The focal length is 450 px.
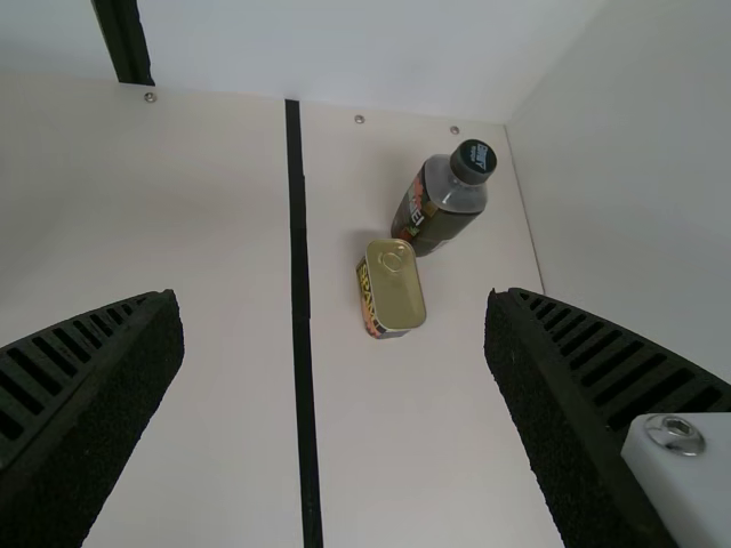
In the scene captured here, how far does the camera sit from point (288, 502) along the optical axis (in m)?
0.408

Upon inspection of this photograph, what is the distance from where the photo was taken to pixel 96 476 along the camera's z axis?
7.6 cm

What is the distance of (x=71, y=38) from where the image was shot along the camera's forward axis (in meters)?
0.468

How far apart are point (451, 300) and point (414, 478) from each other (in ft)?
0.658

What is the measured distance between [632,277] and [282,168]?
40.2cm

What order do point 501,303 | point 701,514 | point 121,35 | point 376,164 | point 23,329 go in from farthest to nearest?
point 376,164 > point 121,35 > point 23,329 > point 501,303 > point 701,514

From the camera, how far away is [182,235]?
476 mm

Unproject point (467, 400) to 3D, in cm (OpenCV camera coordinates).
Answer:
(11.1, 13.9, 49.0)

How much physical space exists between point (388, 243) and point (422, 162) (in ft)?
0.554

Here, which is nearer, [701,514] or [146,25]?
[701,514]

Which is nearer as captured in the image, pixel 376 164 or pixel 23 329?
pixel 23 329

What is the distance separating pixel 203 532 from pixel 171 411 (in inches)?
4.23

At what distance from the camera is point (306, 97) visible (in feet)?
1.897

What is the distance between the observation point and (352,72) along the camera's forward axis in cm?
54.8

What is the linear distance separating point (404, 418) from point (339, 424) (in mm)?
69

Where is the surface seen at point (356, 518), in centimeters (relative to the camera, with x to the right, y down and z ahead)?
(-0.9, 23.0, 41.7)

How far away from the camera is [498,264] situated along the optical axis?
1.869ft

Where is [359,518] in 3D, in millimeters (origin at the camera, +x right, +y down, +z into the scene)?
(-7, 230, 418)

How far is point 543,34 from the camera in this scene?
523 millimetres

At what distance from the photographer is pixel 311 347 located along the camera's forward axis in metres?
0.467

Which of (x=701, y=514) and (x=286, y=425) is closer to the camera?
(x=701, y=514)

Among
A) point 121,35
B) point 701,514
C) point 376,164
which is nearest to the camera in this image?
point 701,514

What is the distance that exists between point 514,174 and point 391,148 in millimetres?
184
